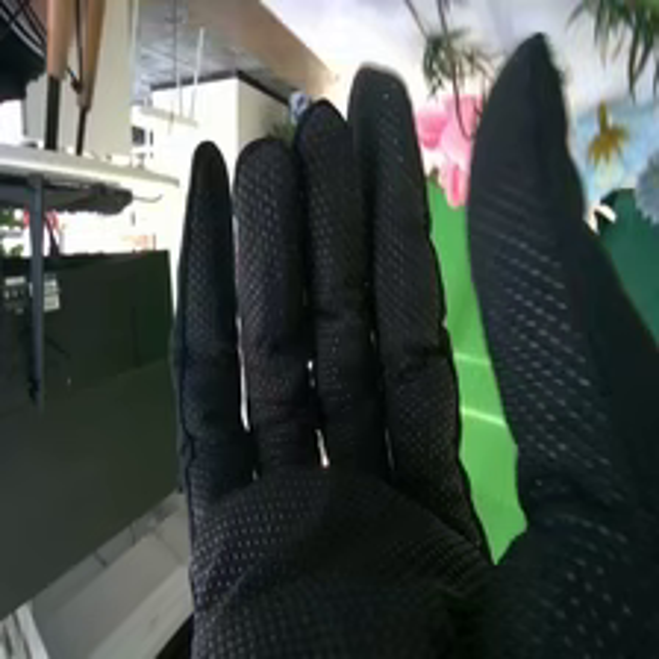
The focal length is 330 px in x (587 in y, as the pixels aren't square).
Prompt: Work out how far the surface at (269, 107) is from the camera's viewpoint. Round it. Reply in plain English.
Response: The distance from the camera to the surface at (269, 107) is 285 cm.

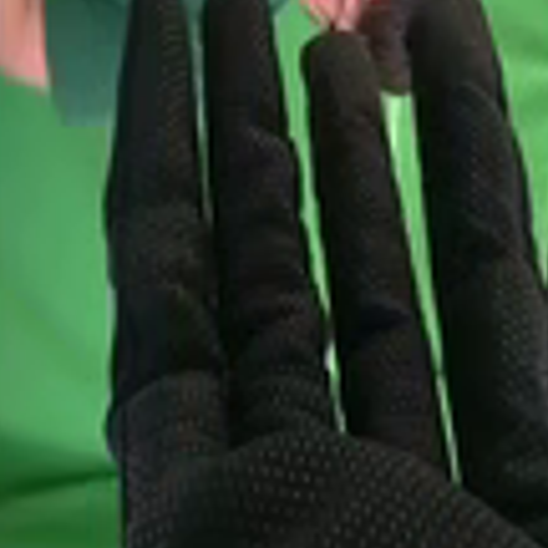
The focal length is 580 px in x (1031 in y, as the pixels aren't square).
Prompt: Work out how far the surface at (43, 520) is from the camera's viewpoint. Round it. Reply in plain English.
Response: The distance from the camera to the surface at (43, 520) is 143 cm.

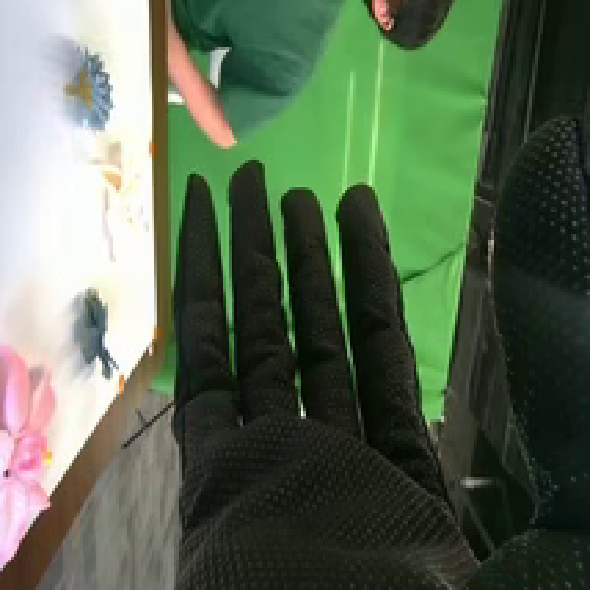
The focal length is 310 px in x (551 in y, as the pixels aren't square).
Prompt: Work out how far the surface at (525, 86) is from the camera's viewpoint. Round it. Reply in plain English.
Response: The distance from the camera to the surface at (525, 86) is 217 cm.

